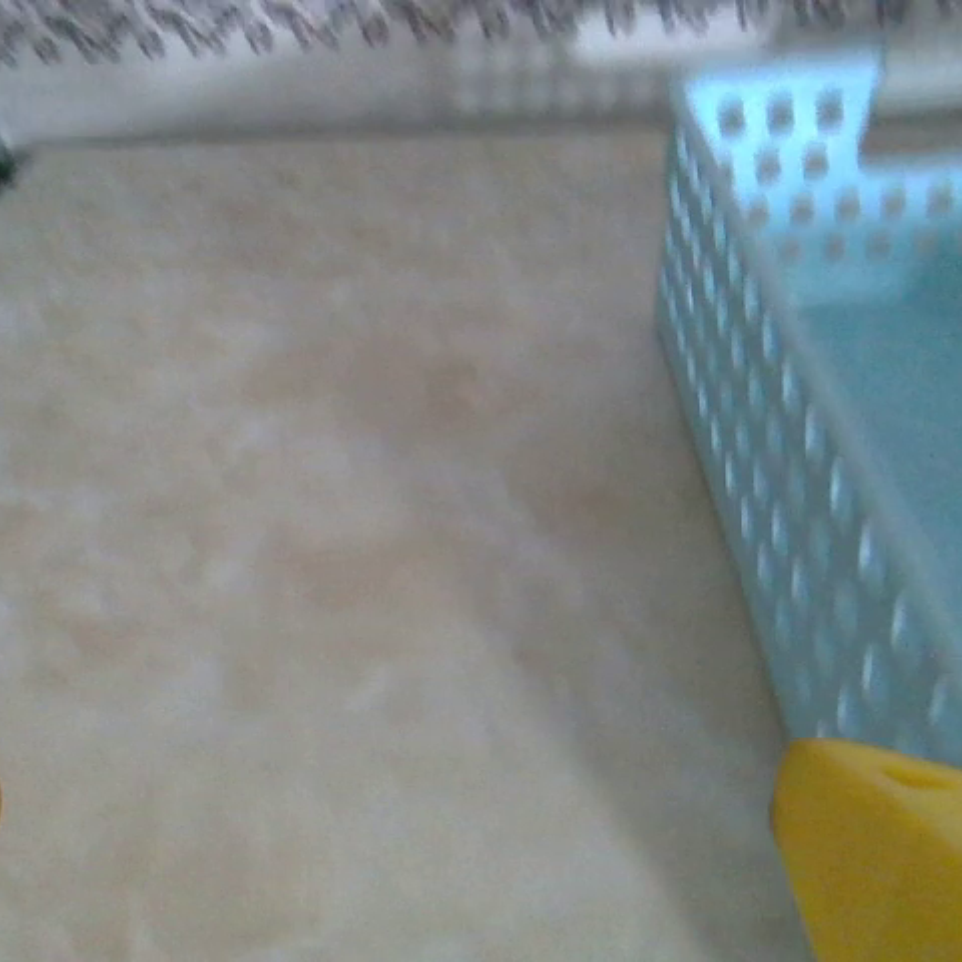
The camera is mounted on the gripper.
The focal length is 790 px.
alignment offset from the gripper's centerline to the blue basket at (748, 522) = 94 mm right, 24 mm down.
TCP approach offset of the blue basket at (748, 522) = 108 mm.
